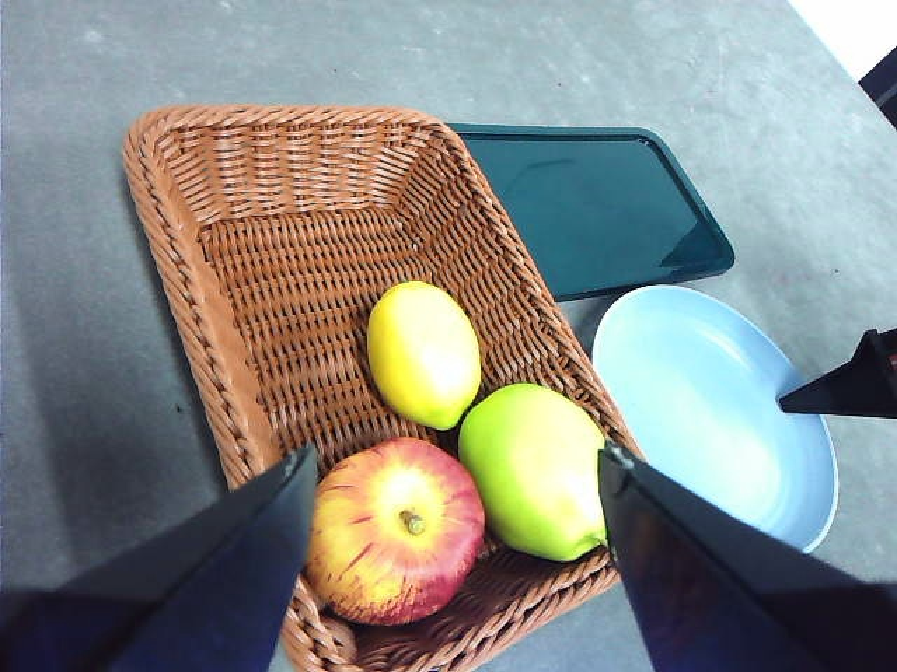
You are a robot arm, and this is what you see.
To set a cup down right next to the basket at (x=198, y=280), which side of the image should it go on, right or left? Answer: Left.
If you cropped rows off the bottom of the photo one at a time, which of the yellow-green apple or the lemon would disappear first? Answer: The yellow-green apple.
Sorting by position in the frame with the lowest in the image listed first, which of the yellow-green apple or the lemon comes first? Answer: The yellow-green apple.
